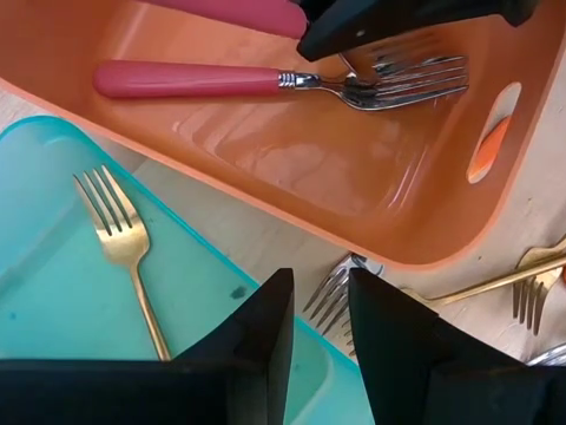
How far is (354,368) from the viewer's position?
209mm

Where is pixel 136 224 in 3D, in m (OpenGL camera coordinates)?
(-0.077, -0.007, -0.201)

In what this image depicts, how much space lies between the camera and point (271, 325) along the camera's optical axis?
0.07 meters

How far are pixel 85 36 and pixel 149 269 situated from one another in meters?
0.12

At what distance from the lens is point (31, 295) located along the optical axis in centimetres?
19.9

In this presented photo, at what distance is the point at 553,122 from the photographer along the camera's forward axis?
0.23 meters

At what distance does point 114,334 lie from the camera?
201 millimetres

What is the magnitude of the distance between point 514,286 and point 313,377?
12.8cm

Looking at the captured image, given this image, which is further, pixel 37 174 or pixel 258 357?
pixel 37 174

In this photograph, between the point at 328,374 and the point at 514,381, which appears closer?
the point at 514,381

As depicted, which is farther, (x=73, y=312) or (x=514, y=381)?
(x=73, y=312)

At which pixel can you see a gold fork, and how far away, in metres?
(122, 250), 0.200 metres

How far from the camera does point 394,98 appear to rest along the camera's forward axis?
0.689ft

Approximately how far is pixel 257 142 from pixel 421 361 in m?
0.17

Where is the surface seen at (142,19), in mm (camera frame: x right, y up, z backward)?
(-77, 105, -207)

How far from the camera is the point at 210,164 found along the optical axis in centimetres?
20.6

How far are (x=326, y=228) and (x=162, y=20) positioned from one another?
0.476 feet

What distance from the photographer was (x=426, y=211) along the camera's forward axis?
202 mm
